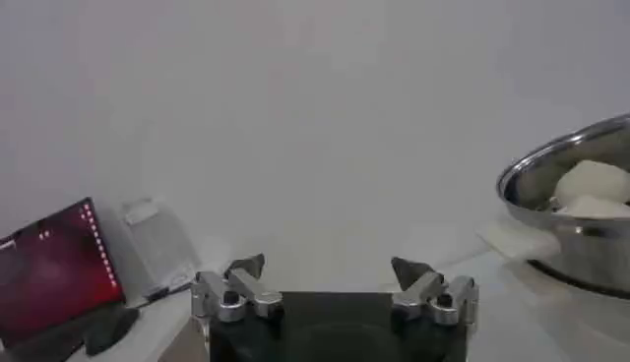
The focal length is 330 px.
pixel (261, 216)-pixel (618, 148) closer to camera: pixel (618, 148)
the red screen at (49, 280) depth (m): 0.739
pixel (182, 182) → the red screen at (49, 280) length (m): 0.389
